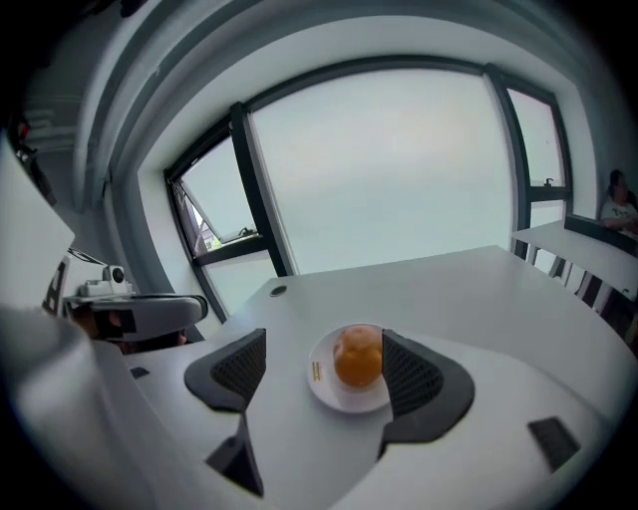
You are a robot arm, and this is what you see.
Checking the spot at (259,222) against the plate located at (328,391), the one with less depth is the plate located at (328,391).
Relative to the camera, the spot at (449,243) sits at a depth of 734mm.
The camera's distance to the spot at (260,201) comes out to 780mm.
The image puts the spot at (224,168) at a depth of 885mm.
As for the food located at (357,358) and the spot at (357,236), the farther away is the spot at (357,236).
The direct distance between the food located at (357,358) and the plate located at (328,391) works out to 75mm.
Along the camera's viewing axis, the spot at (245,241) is 917mm out.
